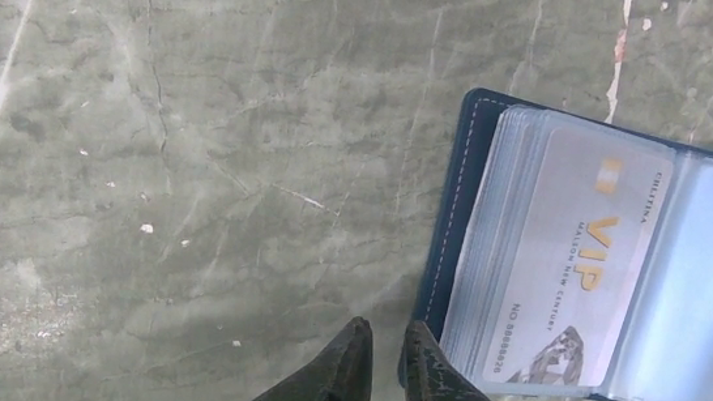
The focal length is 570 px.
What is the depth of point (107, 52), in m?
0.149
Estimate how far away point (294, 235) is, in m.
0.176
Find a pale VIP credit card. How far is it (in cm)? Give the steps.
Position in the image: (602, 183)
Edges: (545, 383), (615, 136)
Apparent size = sqrt((615 - 545)**2 + (383 - 136)**2) = 257 px
Actual size ~ 8.8 cm
Depth = focal length * actual size / apparent size = 570 * 8.8 / 257 = 19.5 cm
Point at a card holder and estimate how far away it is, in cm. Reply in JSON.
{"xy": [687, 314], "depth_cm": 20.9}
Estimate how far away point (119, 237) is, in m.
0.162
